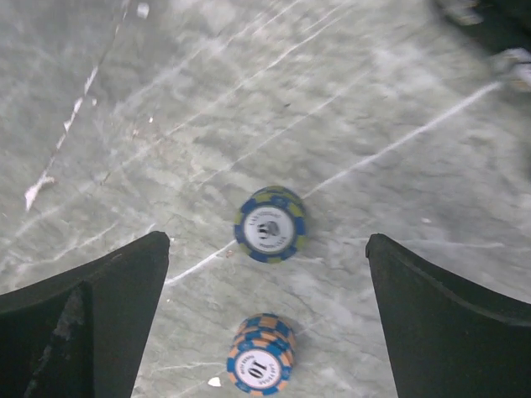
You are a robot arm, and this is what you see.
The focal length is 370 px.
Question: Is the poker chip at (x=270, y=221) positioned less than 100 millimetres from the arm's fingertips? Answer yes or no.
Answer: Yes

